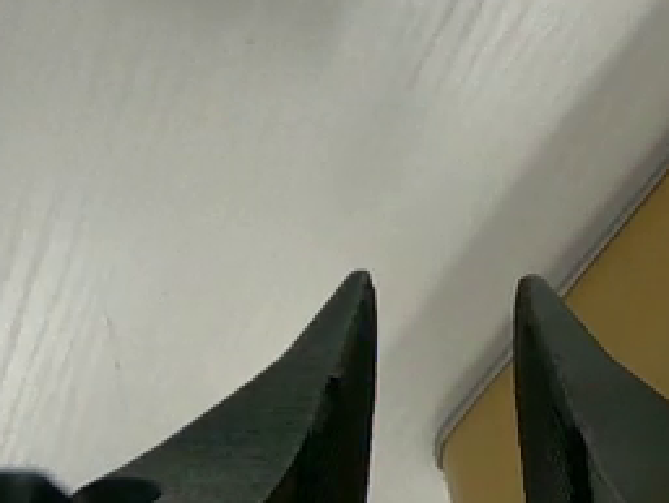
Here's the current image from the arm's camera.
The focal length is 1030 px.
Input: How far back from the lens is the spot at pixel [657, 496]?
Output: About 7 cm from the camera.
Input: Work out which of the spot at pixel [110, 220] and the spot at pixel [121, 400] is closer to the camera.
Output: It looks like the spot at pixel [110, 220] is nearer.
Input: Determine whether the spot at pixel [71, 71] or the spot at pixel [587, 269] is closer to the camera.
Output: Looks like the spot at pixel [71, 71].
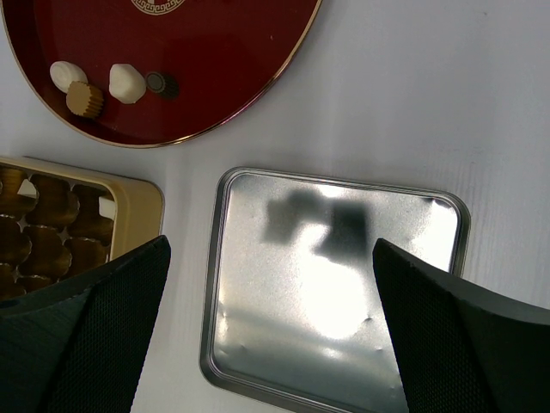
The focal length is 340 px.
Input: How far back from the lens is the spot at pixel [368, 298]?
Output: About 25 cm from the camera.
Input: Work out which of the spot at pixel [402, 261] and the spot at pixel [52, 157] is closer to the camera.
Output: It looks like the spot at pixel [402, 261] is nearer.
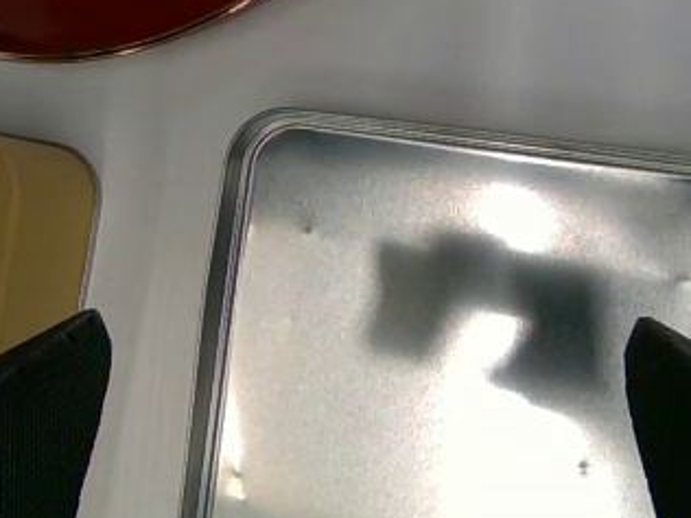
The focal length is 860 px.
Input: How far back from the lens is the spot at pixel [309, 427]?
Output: About 30 cm from the camera.
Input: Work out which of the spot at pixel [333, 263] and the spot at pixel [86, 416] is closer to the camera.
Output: It looks like the spot at pixel [86, 416] is nearer.
